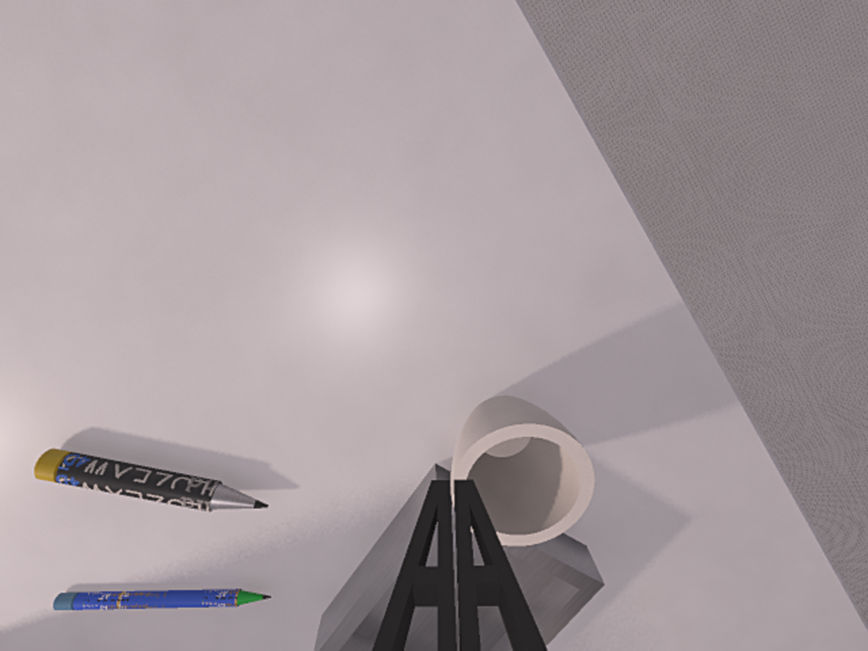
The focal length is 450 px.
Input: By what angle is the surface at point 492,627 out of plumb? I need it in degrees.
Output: 90°
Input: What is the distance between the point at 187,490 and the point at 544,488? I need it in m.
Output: 0.143 meters
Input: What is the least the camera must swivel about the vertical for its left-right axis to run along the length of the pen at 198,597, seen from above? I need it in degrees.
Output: 1°
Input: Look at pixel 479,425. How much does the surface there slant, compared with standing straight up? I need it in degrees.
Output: 9°
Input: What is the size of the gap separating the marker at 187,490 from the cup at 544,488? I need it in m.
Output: 0.084 meters
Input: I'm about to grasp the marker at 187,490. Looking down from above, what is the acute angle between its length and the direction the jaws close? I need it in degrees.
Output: 17°
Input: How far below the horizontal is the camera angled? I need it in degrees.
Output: 73°
